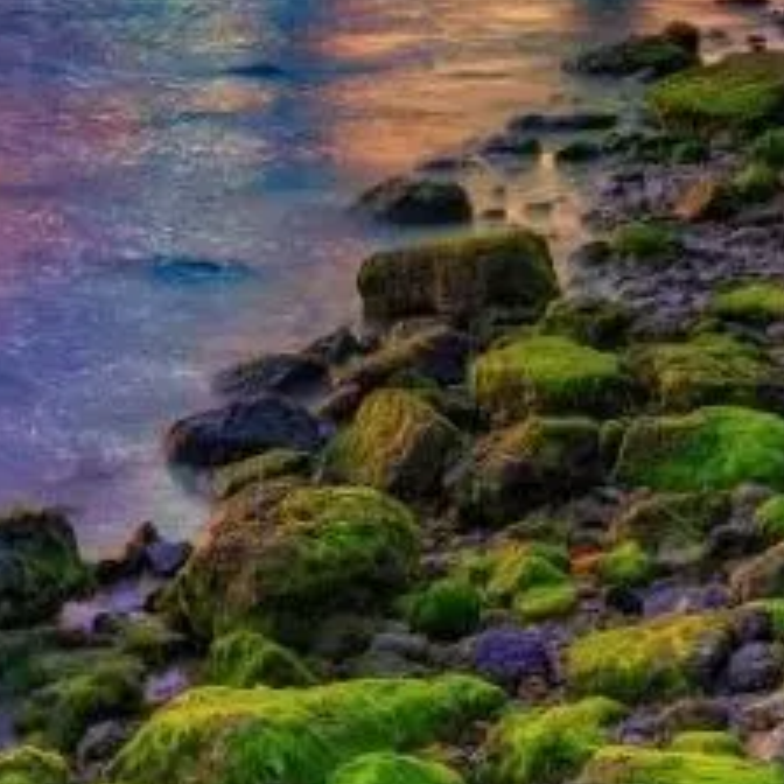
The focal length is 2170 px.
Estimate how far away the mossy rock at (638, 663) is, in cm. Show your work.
Opposite edges: (561, 675), (735, 636)
Actual size ~ 42.2 cm
Size in pixels = sqrt((735 - 561)**2 + (675 - 636)**2) = 178 px
Distance = focal length * actual size / size in pixels = 2170 * 42.2 / 178 = 514.5 cm
